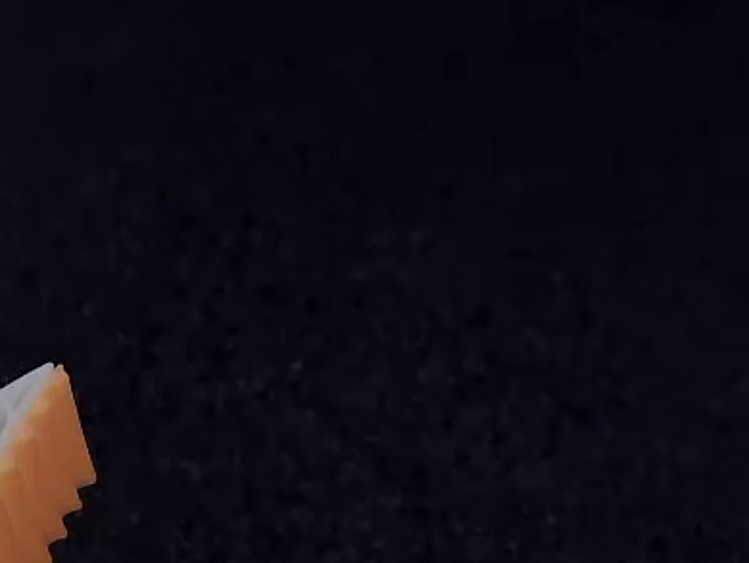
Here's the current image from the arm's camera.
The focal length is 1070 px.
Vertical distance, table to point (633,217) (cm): 0.0
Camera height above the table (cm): 22.2
